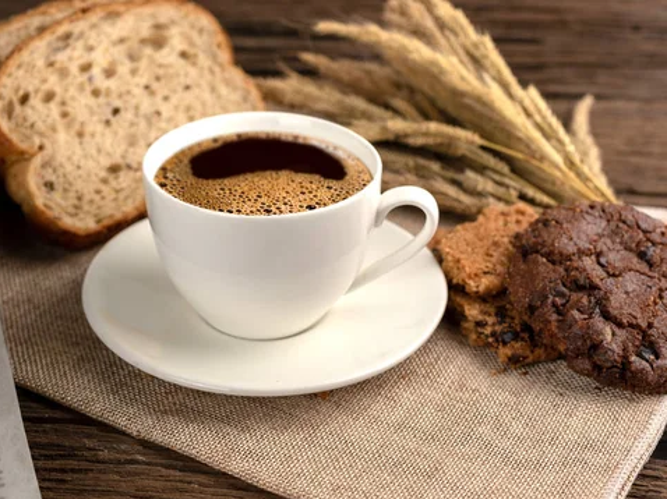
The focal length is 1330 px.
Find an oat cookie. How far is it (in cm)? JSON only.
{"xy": [487, 283], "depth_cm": 54.0}
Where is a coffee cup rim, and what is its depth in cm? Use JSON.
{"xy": [250, 116], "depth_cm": 55.5}
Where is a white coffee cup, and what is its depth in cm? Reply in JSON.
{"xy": [272, 246], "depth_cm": 49.3}
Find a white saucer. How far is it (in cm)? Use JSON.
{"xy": [264, 363], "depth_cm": 51.1}
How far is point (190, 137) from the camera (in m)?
0.550
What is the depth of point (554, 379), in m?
0.523
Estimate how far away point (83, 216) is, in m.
0.627
